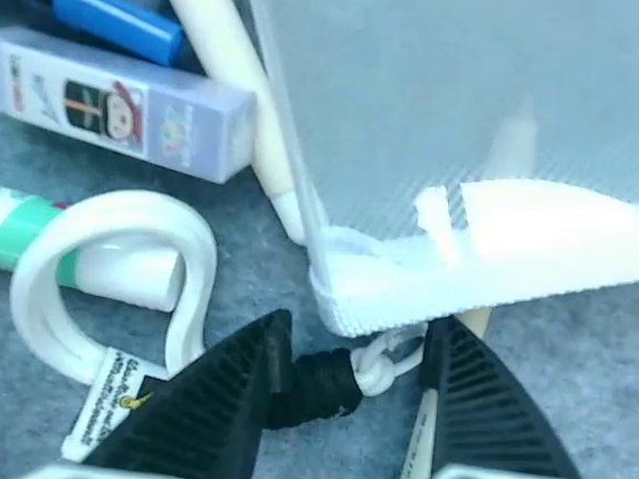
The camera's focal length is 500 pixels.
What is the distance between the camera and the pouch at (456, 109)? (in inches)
4.7in.
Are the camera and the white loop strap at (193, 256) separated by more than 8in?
No.
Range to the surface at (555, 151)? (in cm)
12.0cm.
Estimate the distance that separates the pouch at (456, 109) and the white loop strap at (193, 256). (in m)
0.073m.
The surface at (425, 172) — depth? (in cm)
12.4cm.
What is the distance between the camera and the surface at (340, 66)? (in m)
0.116m.
